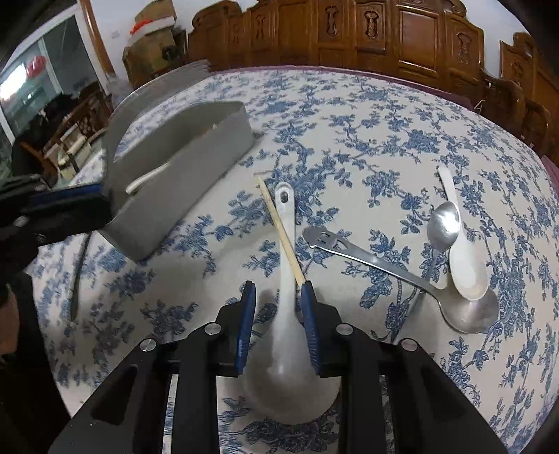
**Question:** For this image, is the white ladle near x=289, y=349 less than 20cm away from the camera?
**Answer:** Yes

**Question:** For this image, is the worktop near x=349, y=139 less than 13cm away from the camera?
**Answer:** No

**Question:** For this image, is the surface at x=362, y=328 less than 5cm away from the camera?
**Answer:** No

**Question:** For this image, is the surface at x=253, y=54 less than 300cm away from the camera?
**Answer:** Yes

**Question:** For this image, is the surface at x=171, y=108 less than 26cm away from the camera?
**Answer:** No

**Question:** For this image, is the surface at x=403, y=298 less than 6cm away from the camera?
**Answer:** No

